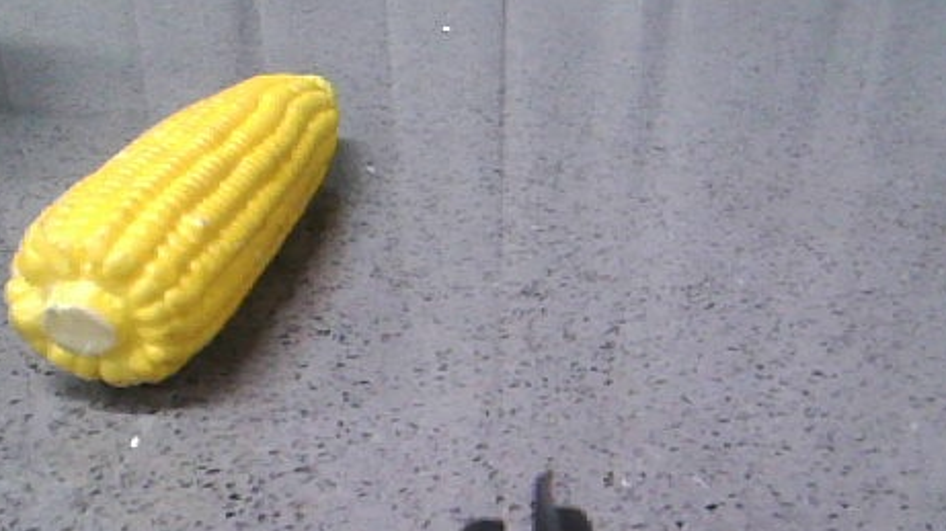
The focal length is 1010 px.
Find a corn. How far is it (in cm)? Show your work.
Pixel: (177, 226)
Edges: (119, 155), (254, 290)
Size in pixels = √((254 - 119)² + (290 - 155)²) = 191 px
True size ≈ 5.1 cm
Distance from the camera = focal length · true size / size in pixels = 1010 · 5.1 / 191 = 27.0 cm
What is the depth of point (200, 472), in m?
0.233
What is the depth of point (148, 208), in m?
0.249
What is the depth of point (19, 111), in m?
0.429
